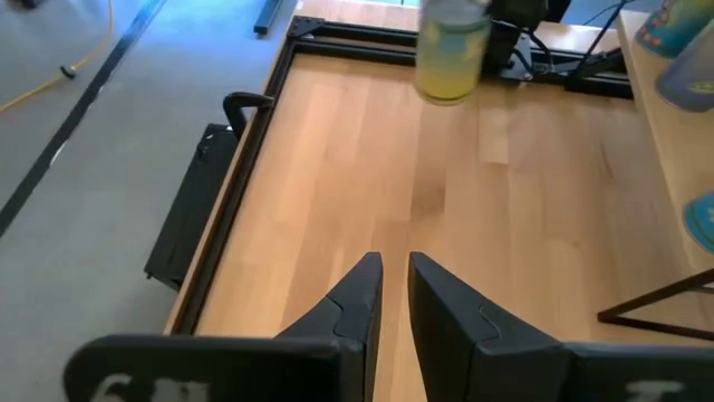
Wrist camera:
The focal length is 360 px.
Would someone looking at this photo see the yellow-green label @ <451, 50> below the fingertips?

no

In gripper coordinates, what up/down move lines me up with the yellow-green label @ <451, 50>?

7.7 cm up

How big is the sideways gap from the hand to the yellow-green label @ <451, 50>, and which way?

7.7 cm to the right

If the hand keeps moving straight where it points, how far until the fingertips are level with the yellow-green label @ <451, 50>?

28.4 cm

